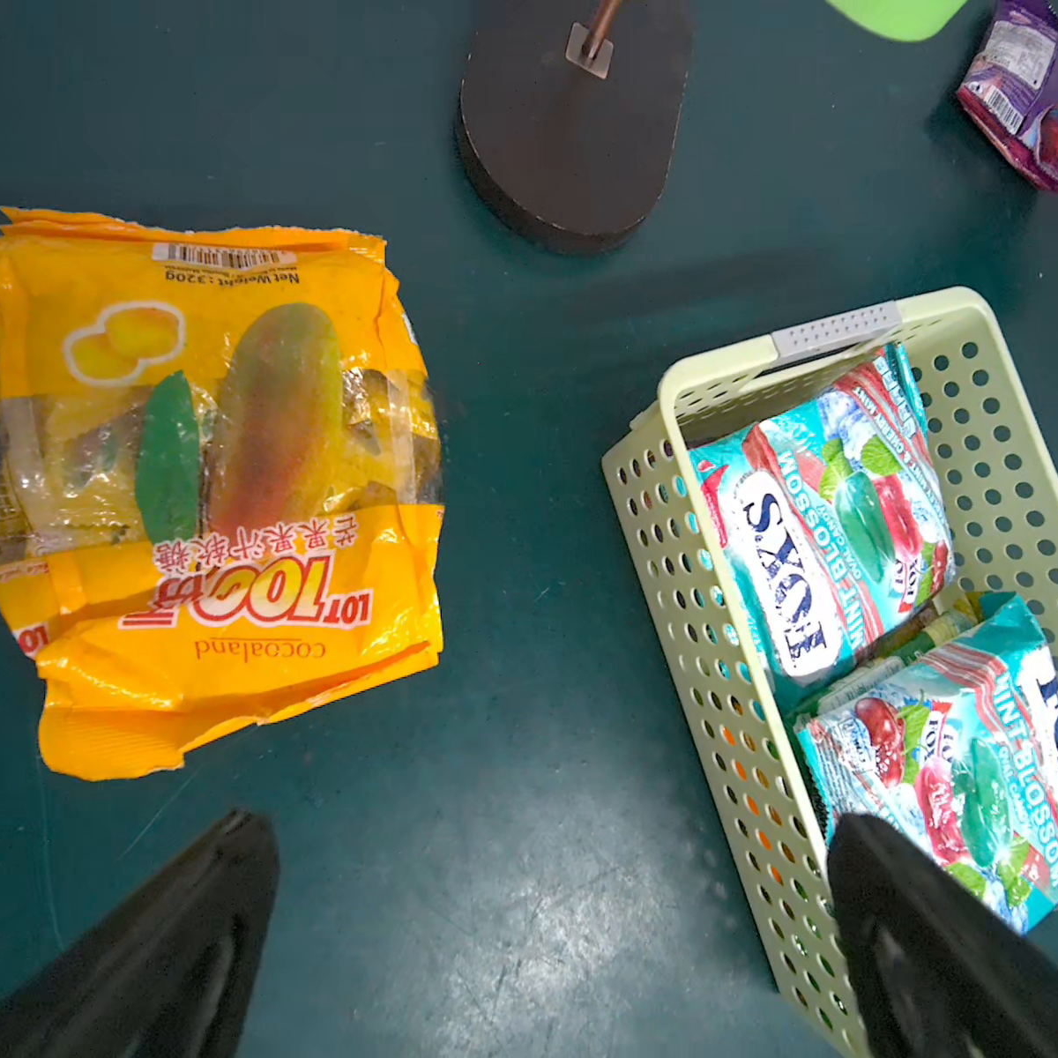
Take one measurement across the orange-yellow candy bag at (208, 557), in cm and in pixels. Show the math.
Physical size ≈ 16.3 cm
Edges: (208, 233), (208, 741)
Apparent size = 741 - 233 = 508 px
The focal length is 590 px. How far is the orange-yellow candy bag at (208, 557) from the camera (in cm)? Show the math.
Distance from the camera = focal length * physical size / apparent size = 590 * 16.3 / 508 = 18.9 cm
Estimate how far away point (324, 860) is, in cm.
23.5
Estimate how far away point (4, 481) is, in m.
0.184
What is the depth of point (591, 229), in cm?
30.5
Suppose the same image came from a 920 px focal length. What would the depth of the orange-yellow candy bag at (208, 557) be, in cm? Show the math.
Distance from the camera = focal length * physical size / apparent size = 920 * 16.3 / 508 = 29.5 cm
